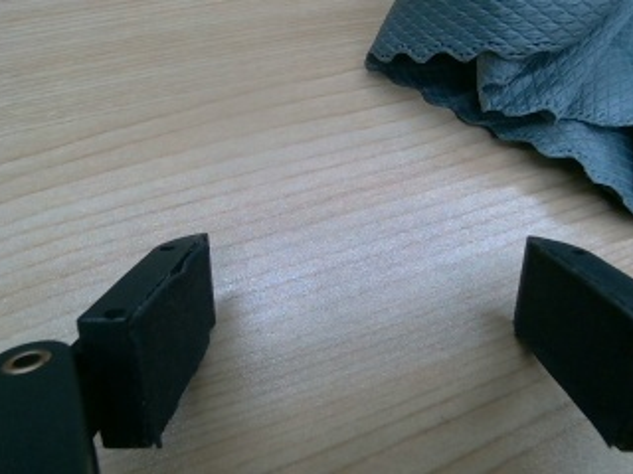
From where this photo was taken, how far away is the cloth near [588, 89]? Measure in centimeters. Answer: approximately 11.8 cm
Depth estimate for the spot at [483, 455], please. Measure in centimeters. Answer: approximately 8.8 cm
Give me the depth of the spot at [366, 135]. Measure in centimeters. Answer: approximately 13.0 cm
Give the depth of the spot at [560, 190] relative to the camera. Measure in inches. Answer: approximately 4.7 in
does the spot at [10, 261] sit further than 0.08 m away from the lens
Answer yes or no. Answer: yes
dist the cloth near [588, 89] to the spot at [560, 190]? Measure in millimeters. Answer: approximately 29 mm
